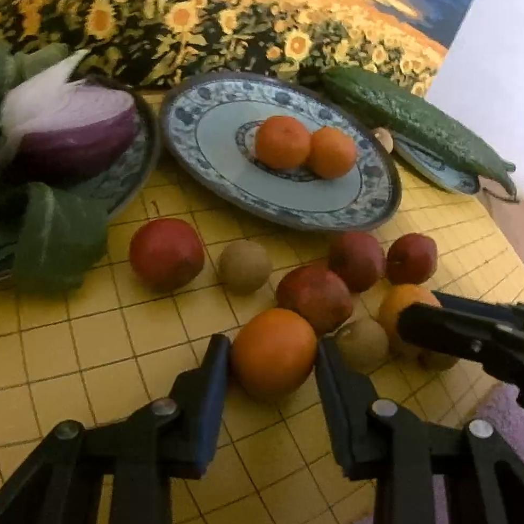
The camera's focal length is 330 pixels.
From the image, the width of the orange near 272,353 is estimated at 3.3 cm.
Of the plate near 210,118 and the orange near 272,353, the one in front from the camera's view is the orange.
